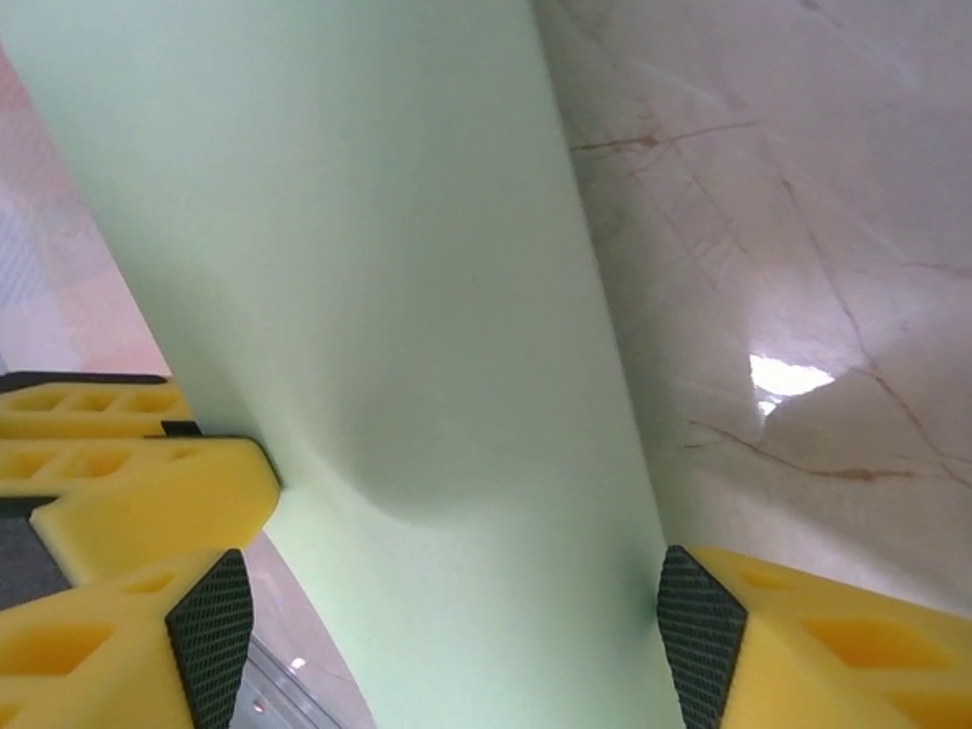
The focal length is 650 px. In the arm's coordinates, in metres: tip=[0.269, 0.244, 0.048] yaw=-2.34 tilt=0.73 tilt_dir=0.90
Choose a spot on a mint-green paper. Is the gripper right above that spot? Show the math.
Mint-green paper: at (307, 135)
Where the gripper would land: (492, 544)
Error right in the image ≈ -0.032 m
Error up in the image ≈ 0.056 m
Image right, in the arm's axes = (cos(yaw), sin(yaw)) = (cos(-2.34), sin(-2.34)) = (-0.696, -0.718)
Image up, in the arm's axes = (-sin(yaw), cos(yaw)) = (0.718, -0.696)
Move = error right * image right + error up * image up = -0.032 * (-0.696, -0.718) + 0.056 * (0.718, -0.696) = (0.062, -0.016) m
Target = tip + move = (0.269, 0.244) + (0.062, -0.016) = (0.331, 0.228) m
Length of the move = sqrt(0.062^2 + (-0.016)^2) = 0.064 m
Lined up (within 0.02 m)? 0.064 >= 0.02, so no
